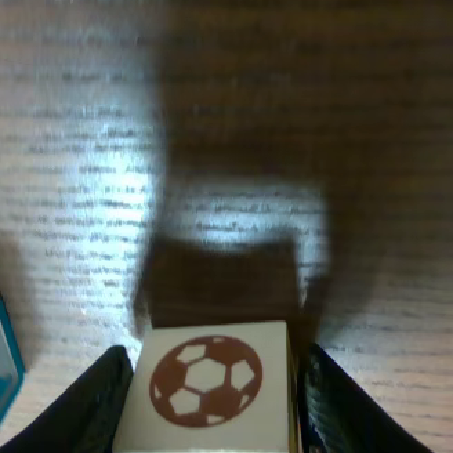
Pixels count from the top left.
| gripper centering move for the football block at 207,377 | 1 mm right, then 10 mm up |
